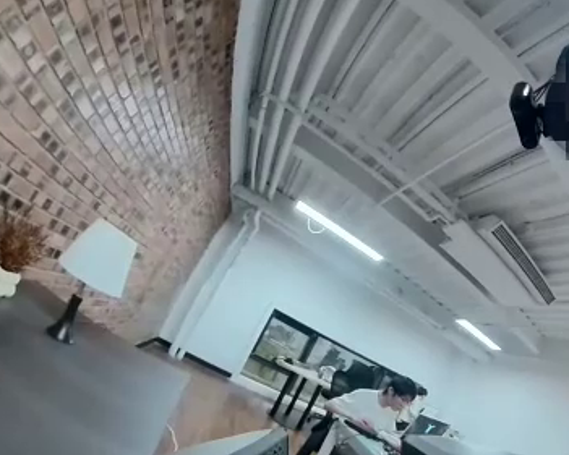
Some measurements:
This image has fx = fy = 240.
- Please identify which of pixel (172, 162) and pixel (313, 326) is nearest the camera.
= pixel (172, 162)
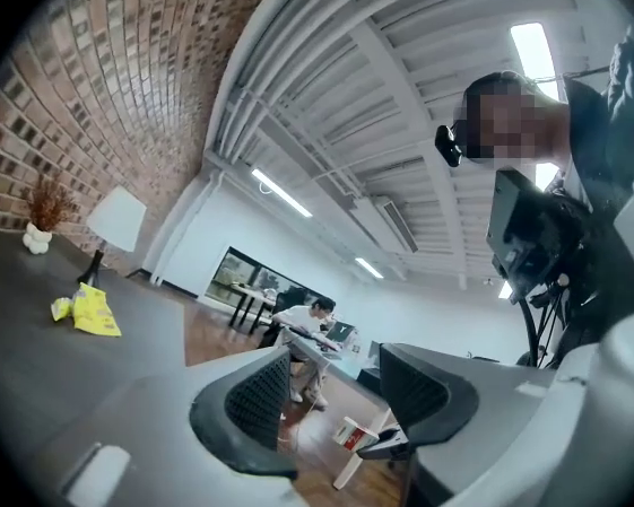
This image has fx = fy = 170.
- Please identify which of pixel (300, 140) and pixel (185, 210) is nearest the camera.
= pixel (300, 140)
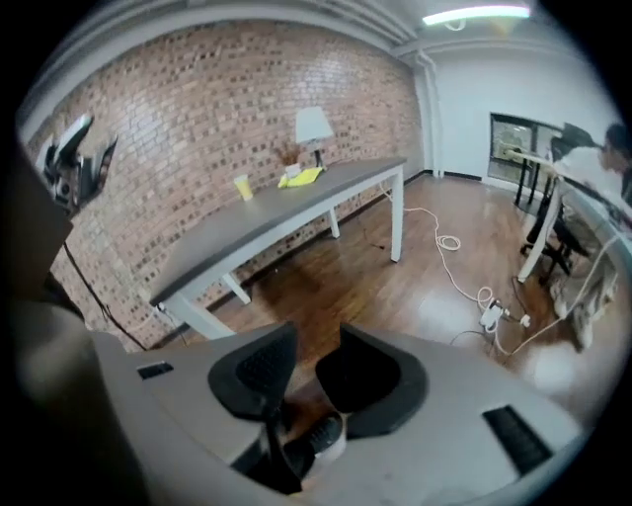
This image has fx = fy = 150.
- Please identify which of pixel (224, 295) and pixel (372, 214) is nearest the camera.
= pixel (224, 295)
